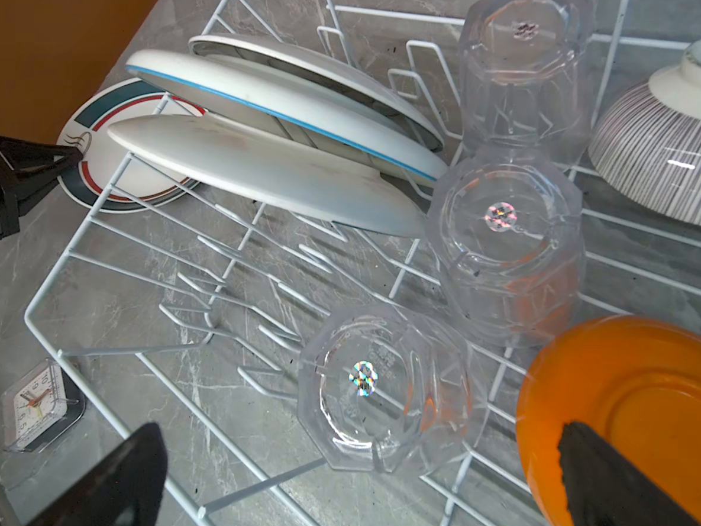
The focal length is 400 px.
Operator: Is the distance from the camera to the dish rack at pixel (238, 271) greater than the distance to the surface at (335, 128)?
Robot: yes
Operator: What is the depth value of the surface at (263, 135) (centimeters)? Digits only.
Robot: 18.6
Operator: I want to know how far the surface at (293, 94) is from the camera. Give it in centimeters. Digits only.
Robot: 16.0
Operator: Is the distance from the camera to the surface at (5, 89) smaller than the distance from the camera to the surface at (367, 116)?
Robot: no
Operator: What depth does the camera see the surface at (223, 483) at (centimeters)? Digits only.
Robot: 32.1
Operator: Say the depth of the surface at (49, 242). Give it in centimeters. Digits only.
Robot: 50.7
